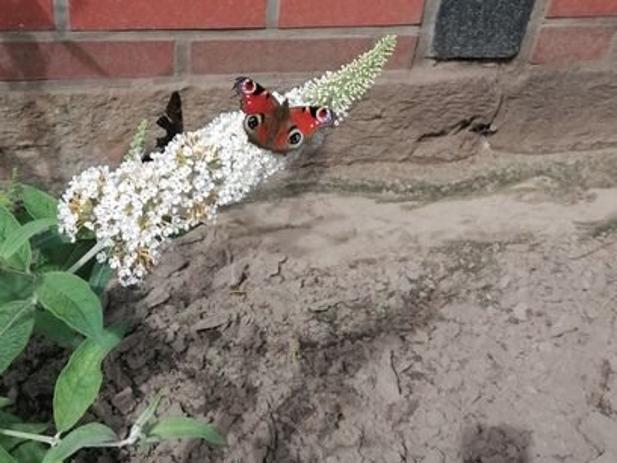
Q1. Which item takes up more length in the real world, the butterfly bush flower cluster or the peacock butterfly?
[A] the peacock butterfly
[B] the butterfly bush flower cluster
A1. B

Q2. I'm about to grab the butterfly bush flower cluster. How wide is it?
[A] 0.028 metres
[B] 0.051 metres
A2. B

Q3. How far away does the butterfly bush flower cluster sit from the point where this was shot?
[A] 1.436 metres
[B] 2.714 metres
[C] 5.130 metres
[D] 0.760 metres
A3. D

